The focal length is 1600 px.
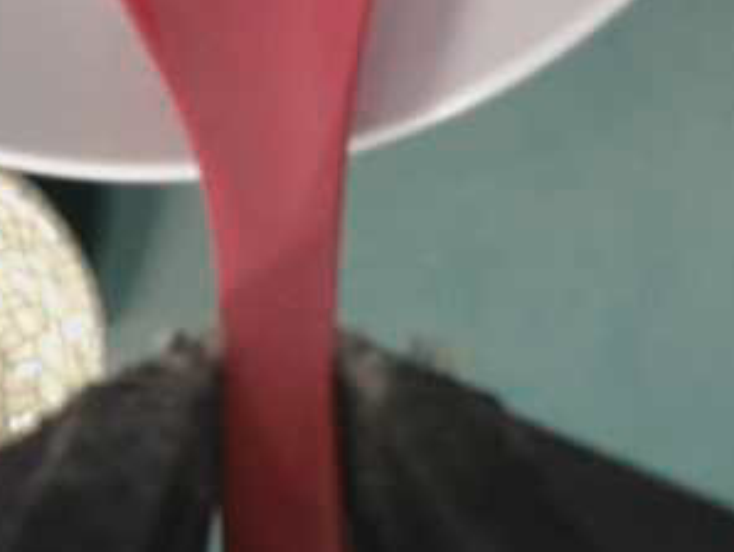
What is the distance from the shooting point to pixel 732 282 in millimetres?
291

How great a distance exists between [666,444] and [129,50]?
6.21 inches

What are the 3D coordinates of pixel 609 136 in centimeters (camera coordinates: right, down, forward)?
(4.0, -2.3, 27.1)

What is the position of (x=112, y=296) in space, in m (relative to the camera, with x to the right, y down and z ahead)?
(-0.049, 0.004, 0.307)

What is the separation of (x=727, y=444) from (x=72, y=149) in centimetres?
16.7

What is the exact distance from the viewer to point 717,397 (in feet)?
1.020

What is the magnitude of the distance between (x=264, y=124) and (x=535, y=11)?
0.133 ft

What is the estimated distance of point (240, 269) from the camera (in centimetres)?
16.1

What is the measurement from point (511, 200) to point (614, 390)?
2.00 inches

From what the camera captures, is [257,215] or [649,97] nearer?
[257,215]

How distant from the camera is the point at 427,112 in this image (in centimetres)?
19.4

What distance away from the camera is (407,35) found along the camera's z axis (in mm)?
198

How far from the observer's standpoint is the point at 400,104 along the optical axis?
19.6 cm

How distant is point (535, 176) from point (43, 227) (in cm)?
8.5

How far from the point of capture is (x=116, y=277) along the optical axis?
30.4 cm

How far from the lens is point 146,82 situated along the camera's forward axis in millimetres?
205

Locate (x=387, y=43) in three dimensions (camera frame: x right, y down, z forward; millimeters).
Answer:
(3, -29, 199)

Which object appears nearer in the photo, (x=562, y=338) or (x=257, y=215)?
(x=257, y=215)

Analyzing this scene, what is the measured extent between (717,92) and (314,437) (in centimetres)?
13.2

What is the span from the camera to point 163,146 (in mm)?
200
